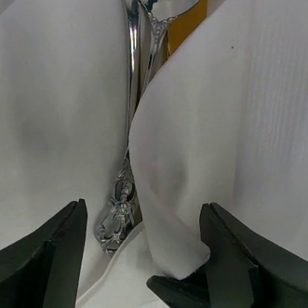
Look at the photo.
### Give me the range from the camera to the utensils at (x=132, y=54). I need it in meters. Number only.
0.159

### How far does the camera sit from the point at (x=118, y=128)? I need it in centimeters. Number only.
16.8

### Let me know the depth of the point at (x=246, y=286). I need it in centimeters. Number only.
8.1

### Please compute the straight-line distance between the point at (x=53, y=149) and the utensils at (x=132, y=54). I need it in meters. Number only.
0.053

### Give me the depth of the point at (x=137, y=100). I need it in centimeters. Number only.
16.7

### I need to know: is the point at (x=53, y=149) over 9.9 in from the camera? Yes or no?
no

